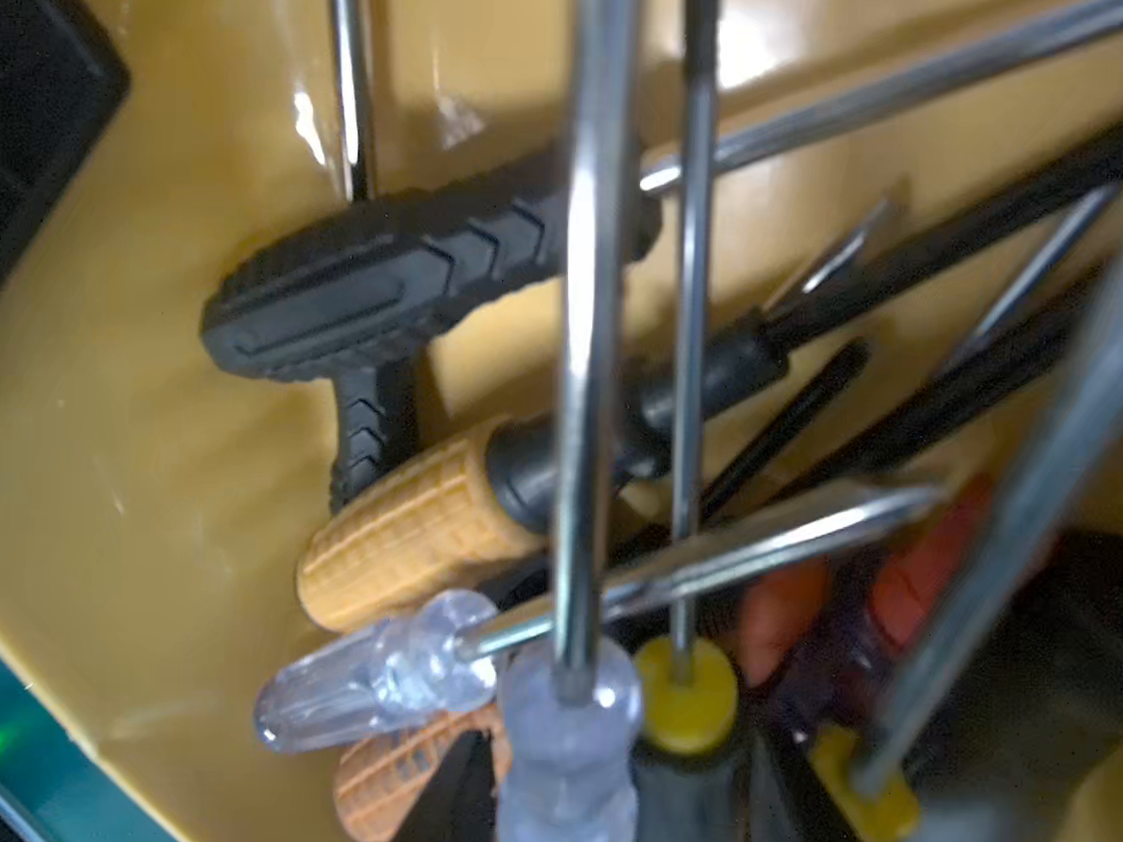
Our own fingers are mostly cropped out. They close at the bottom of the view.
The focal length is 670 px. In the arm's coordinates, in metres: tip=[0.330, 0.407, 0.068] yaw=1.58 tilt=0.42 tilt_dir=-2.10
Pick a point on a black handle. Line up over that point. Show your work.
Black handle: at (358, 288)
Going straight down, the gripper lands at: (607, 798)
Gap right in the image ≈ -0.036 m
Gap up in the image ≈ 0.065 m
Image right, in the arm's axes = (cos(yaw), sin(yaw)) = (cos(1.58), sin(1.58)) = (-0.009, 1.000)
Image up, in the arm's axes = (-sin(yaw), cos(yaw)) = (-1.000, -0.009)
Move = gap right · image right + gap up · image up = -0.036 · (-0.009, 1.000) + 0.065 · (-1.000, -0.009) = (-0.065, -0.037) m
New position = tip + move = (0.330, 0.407) + (-0.065, -0.037) = (0.265, 0.370) m
Distance to move = √((-0.065)² + (-0.037)²) = 0.075 m
Lined up already (within 0.02 m)? 0.075 ≥ 0.02, so no
